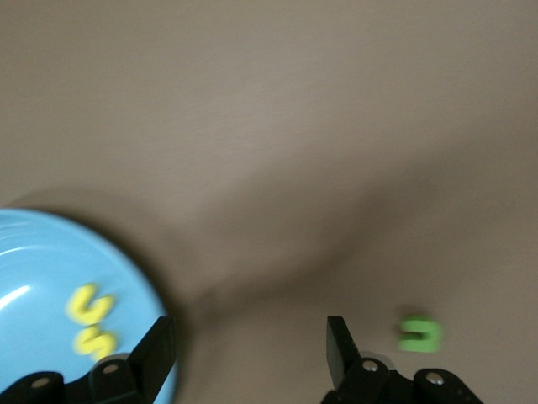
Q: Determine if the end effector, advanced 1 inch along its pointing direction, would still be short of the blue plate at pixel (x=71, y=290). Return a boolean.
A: true
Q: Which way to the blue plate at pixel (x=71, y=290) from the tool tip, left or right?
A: left
